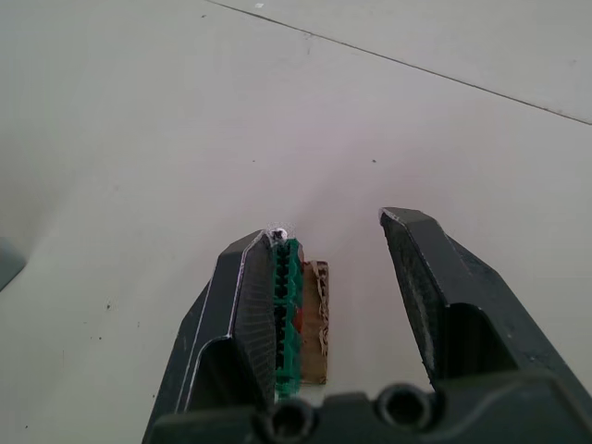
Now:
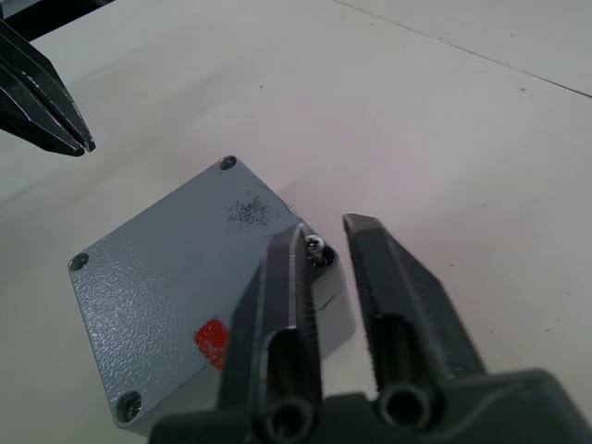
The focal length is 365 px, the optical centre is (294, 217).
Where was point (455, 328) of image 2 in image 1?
on the gripper
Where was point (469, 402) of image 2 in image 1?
on the gripper
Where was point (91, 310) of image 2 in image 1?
out of view
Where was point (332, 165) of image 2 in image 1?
[45, 76]
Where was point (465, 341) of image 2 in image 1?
on the gripper
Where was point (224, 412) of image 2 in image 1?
on the gripper
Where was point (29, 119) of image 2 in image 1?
out of view
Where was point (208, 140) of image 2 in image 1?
out of view
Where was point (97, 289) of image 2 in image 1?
out of view
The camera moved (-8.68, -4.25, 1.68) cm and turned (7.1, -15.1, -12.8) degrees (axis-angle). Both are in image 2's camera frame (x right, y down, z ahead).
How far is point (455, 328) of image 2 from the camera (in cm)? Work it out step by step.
Match in image 1: it moves with the camera, so can't triangulate
Depth ≈ 6.6 cm
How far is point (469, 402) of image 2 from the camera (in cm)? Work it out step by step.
Match in image 1: it moves with the camera, so can't triangulate
Depth ≈ 5.3 cm
